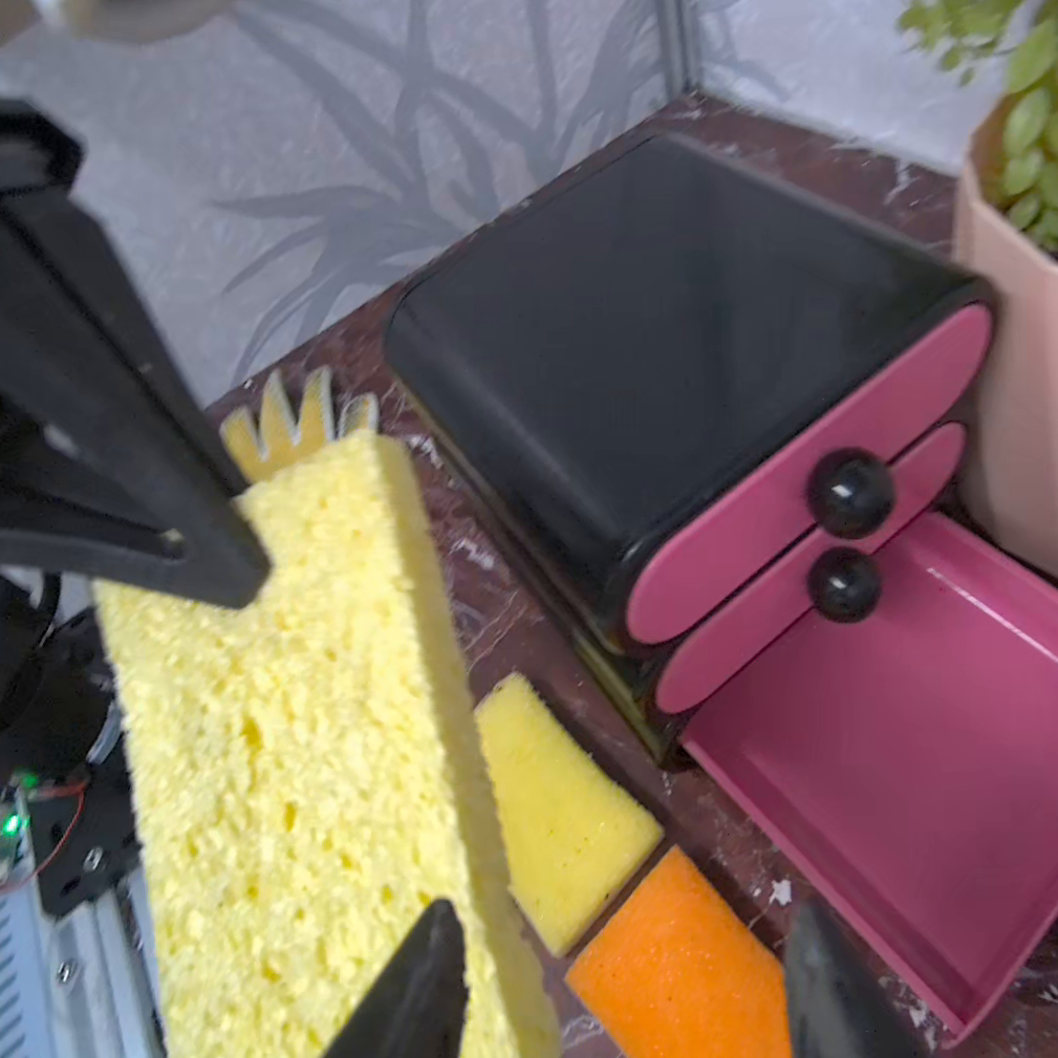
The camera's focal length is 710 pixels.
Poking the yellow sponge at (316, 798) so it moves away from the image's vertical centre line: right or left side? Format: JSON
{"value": "right"}
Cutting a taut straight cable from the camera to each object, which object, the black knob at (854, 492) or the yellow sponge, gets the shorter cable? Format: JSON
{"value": "the yellow sponge"}
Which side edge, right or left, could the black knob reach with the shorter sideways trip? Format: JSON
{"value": "right"}
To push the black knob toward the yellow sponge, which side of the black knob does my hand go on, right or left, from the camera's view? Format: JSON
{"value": "right"}
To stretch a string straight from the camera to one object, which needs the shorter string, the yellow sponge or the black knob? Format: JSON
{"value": "the yellow sponge"}
